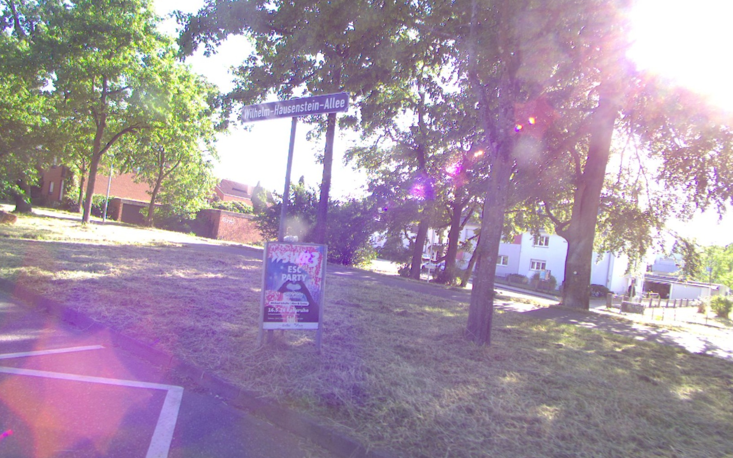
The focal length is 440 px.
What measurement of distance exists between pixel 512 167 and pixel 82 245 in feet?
42.0

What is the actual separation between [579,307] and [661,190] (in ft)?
25.5

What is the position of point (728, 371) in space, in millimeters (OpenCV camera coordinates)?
(5990, 2271, 7631)

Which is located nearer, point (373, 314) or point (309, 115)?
point (309, 115)

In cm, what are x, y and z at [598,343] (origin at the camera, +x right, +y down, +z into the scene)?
(447, 213, 879)

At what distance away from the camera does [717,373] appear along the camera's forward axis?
287 inches

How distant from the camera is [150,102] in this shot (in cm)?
1699

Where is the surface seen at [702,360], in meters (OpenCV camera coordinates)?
(6.22, 2.35, 8.53)

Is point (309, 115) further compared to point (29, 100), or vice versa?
point (29, 100)

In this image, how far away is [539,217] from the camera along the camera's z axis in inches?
923

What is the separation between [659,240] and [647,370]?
50.0 feet

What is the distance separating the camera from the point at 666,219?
18.7 m

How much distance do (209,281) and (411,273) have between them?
15.6 meters

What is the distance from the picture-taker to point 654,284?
62802 mm

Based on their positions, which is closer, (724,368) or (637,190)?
(724,368)

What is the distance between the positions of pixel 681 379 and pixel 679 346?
15.8ft

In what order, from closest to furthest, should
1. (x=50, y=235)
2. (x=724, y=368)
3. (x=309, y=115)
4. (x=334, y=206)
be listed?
(x=309, y=115) < (x=724, y=368) < (x=50, y=235) < (x=334, y=206)

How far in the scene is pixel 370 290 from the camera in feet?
37.7

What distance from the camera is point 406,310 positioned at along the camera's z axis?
29.1 feet

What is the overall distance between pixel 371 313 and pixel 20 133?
2151 centimetres

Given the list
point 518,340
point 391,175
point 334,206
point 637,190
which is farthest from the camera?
point 391,175

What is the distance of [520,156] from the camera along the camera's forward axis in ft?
19.1

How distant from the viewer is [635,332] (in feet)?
38.7
